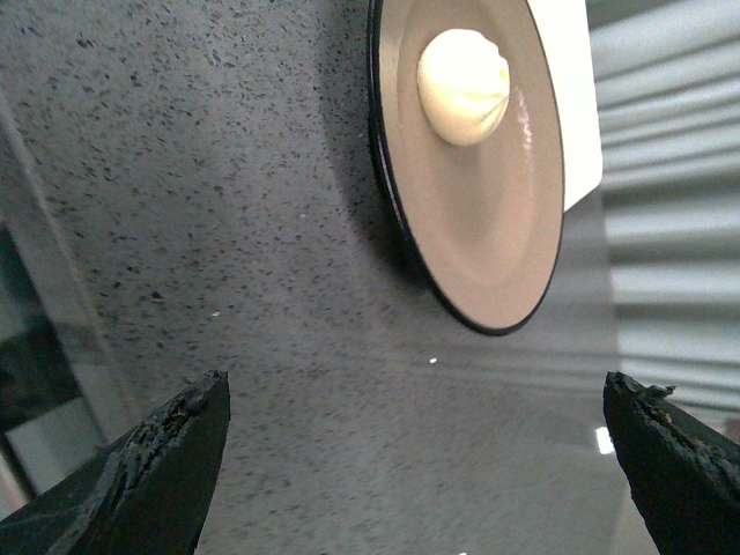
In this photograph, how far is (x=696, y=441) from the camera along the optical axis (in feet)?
0.249

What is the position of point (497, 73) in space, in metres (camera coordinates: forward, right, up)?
(0.225, 0.063, 0.103)

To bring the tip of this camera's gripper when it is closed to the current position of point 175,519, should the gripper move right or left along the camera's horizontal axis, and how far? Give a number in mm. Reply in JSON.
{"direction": "left", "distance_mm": 41}

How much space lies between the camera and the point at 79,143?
5.34 inches

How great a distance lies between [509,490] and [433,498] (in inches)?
4.77

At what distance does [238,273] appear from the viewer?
17.7 cm

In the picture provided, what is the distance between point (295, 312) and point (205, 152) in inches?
2.90

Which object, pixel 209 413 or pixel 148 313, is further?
pixel 148 313

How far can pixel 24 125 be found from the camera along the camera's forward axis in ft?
0.412

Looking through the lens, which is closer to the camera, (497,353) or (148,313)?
(148,313)

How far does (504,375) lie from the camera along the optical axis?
0.369 meters

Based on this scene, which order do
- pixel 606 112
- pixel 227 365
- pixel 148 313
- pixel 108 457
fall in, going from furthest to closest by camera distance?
pixel 606 112
pixel 227 365
pixel 148 313
pixel 108 457

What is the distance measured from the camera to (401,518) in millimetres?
254

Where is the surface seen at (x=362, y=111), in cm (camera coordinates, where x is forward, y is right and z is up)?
(23.8, -0.4, 8.9)

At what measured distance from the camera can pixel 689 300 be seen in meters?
0.648

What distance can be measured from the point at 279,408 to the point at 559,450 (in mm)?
381

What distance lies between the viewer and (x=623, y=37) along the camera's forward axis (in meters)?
0.579

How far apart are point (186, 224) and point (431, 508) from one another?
8.73 inches

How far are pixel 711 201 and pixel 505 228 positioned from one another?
47.0 centimetres

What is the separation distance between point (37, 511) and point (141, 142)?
0.400ft

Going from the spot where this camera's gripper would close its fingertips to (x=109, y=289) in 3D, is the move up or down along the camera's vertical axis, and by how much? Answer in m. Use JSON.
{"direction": "up", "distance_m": 0.020}

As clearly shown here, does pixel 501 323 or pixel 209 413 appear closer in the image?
pixel 209 413

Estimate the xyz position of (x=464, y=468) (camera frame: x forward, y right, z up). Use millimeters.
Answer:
(312, 64, -126)

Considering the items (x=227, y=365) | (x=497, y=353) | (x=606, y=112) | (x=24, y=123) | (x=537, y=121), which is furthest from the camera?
(x=606, y=112)

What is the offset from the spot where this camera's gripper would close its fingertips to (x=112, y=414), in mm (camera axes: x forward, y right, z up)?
(40, -87, -18)

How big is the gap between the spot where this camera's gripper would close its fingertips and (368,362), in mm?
137

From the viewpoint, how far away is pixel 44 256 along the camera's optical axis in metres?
0.128
